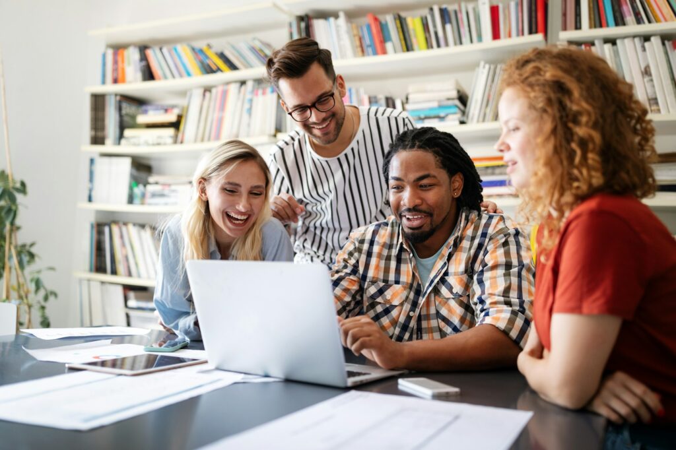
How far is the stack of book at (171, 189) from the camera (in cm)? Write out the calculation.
Edge pixels: (145, 190), (192, 191)
Actual size parallel to the image plane ≈ 28.1 cm
Size in the image = sqrt((192 - 145)^2 + (191 - 190)^2) = 47 px
Focal length ≈ 610 px
Depth = focal length * actual size / size in the image = 610 * 28.1 / 47 = 364.7 cm
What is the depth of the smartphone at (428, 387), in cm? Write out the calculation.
Edge pixels: (397, 379), (458, 394)
Actual size parallel to the image plane ≈ 10.4 cm
Size in the image = sqrt((458 - 397)^2 + (394 - 379)^2) = 63 px
Depth = focal length * actual size / size in the image = 610 * 10.4 / 63 = 100.7 cm
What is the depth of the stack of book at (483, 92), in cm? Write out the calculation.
Edge pixels: (487, 62), (479, 123)
Actual size parallel to the image plane ≈ 27.8 cm
Size in the image = sqrt((487 - 479)^2 + (123 - 62)^2) = 62 px
Depth = focal length * actual size / size in the image = 610 * 27.8 / 62 = 273.5 cm
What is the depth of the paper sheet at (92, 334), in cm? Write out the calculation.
Edge pixels: (26, 334), (148, 330)
Actual size parallel to the image plane ≈ 36.0 cm
Size in the image = sqrt((148 - 26)^2 + (334 - 330)^2) = 122 px
Depth = focal length * actual size / size in the image = 610 * 36.0 / 122 = 180.0 cm
